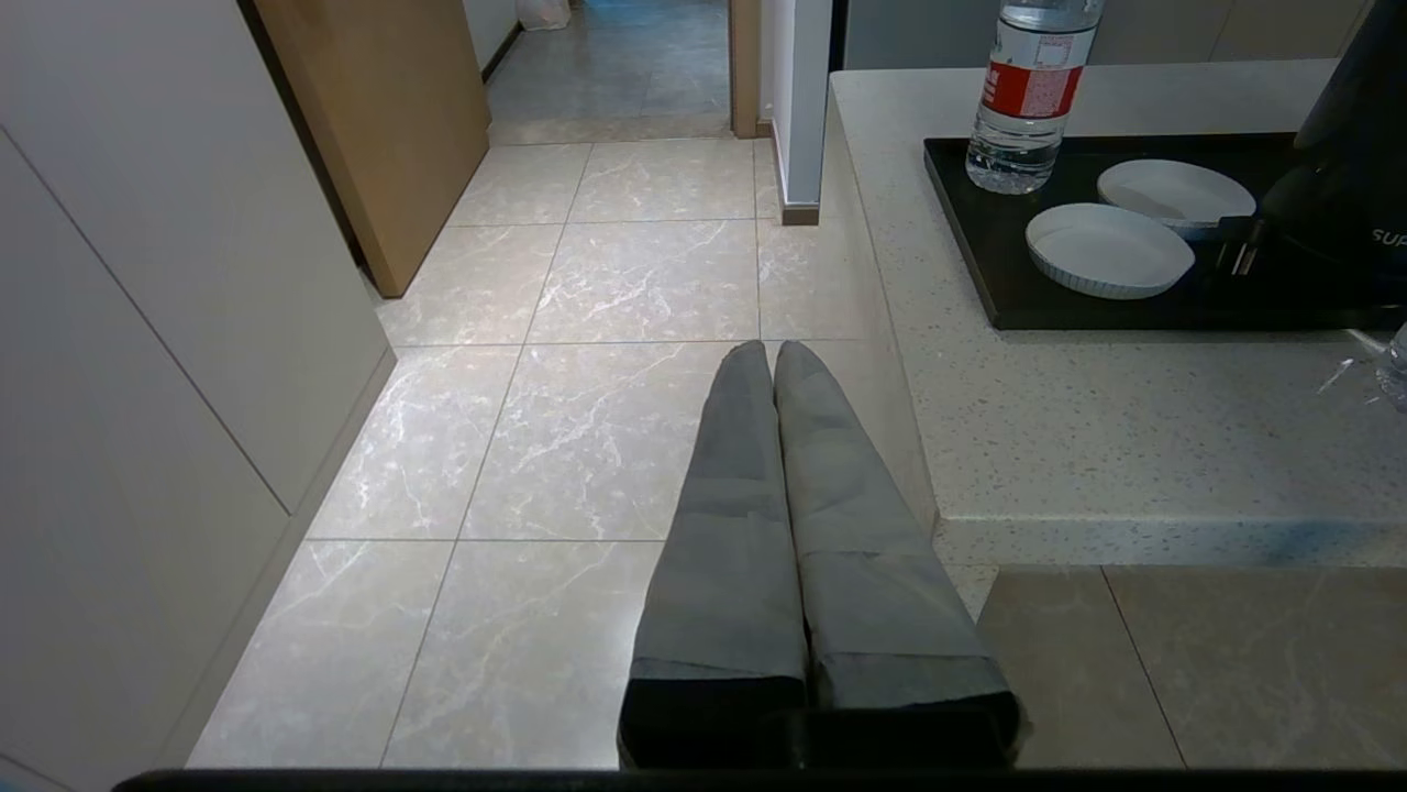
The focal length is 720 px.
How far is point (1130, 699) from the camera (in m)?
1.102
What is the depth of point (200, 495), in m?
1.138
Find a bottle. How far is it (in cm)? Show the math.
Location: (1014, 135)
Opposite edges: (985, 80), (1071, 102)
Size in the image = √((1071 − 985)² + (102 − 80)²) = 89 px
Real size ≈ 6.2 cm
Depth = focal length × real size / size in the image = 720 × 6.2 / 89 = 50.2 cm
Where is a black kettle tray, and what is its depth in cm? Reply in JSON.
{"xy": [1214, 300], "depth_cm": 45.6}
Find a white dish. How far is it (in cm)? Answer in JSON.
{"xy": [1106, 251], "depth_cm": 48.6}
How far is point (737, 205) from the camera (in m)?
2.432
